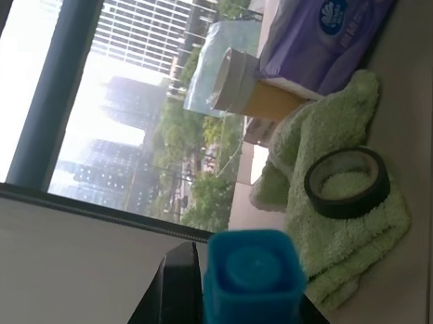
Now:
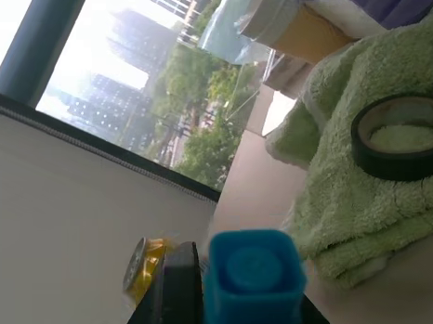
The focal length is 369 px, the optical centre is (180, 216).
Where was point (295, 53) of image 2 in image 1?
[261, 115]
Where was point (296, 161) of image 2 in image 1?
[277, 207]
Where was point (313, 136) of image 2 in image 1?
[286, 184]
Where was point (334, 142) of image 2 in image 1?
[298, 192]
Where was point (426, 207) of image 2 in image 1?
[371, 236]
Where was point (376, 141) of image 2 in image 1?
[327, 189]
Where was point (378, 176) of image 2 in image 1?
[333, 217]
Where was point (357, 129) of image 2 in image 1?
[308, 184]
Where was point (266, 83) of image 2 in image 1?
[245, 138]
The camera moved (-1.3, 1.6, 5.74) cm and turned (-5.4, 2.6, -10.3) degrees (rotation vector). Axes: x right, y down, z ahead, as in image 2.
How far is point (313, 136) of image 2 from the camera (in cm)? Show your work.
Match in image 1: (286, 184)
Lens distortion: small
With the camera's turn undone = (286, 184) rotated by (5.4, -2.6, 10.3) degrees = (276, 167)
Shift in x = 276 − 313 = -37 px
Pixels from centre = 276 − 180 = 96 px
Depth = (focal length × move right − pixels from centre × move ahead) ÷ shift = (369 × (-1.3) − 96 × 5.74) ÷ (-37) = (-479.7 − 551.04) ÷ (-37) = -1030.74 ÷ (-37) = 27.9 cm
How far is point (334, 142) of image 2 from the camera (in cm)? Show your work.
Match in image 1: (298, 192)
Lens distortion: small
With the camera's turn undone = (298, 192) rotated by (5.4, -2.6, 10.3) degrees = (286, 177)
Shift in x = 286 − 334 = -48 px
Pixels from centre = 286 − 180 = 106 px
Depth = (focal length × move right − pixels from centre × move ahead) ÷ shift = (369 × (-1.3) − 106 × 5.74) ÷ (-48) = (-479.7 − 608.44) ÷ (-48) = -1088.14 ÷ (-48) = 22.7 cm
